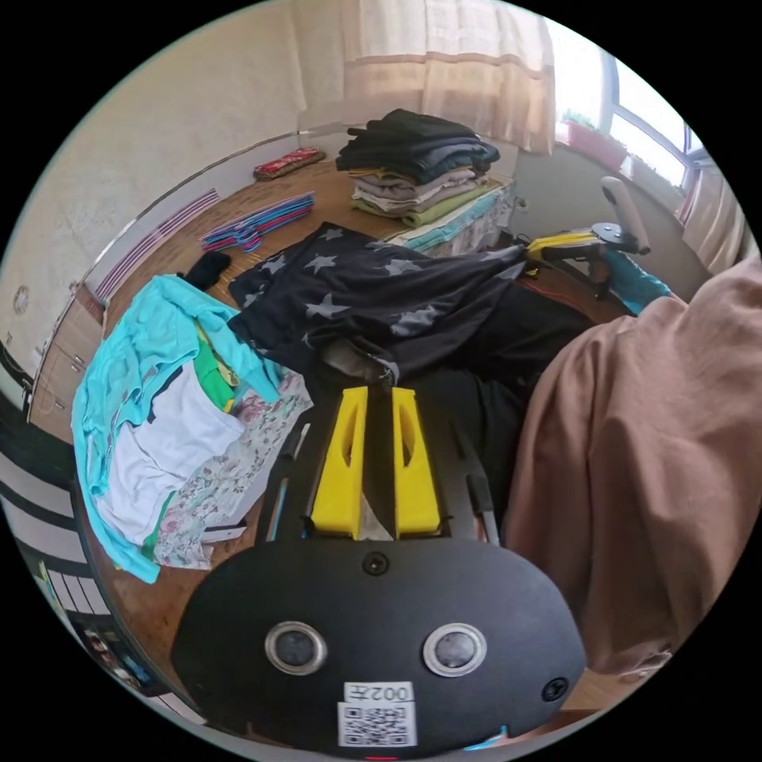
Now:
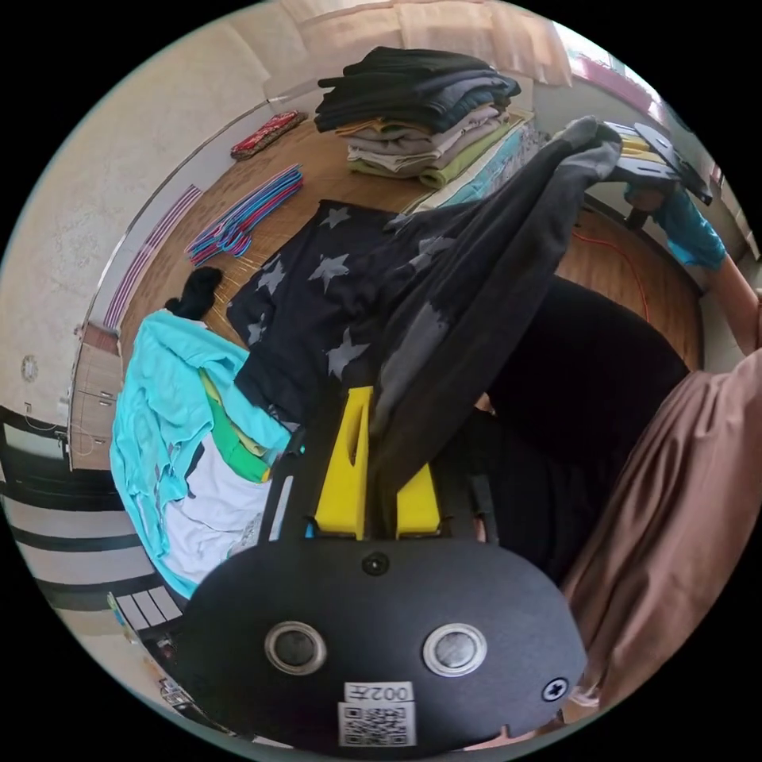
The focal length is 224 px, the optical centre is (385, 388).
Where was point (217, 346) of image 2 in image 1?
[216, 305]
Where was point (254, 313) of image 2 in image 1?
[254, 284]
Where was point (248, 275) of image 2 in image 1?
[253, 264]
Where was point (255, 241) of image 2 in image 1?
[265, 243]
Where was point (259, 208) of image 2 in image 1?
[273, 219]
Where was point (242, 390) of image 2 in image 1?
[232, 328]
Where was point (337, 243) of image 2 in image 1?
[330, 248]
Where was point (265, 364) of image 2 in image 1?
[255, 313]
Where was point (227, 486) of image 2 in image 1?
[191, 406]
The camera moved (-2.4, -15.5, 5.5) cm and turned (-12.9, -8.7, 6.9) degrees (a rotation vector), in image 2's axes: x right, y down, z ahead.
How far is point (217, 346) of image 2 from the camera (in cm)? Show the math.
In image 1: (216, 305)
Lens distortion: too large to triangulate
Depth by eye ≈ 35.8 cm
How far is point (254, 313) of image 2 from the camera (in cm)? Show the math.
In image 1: (254, 284)
Lens distortion: too large to triangulate
Depth by eye ≈ 34.3 cm
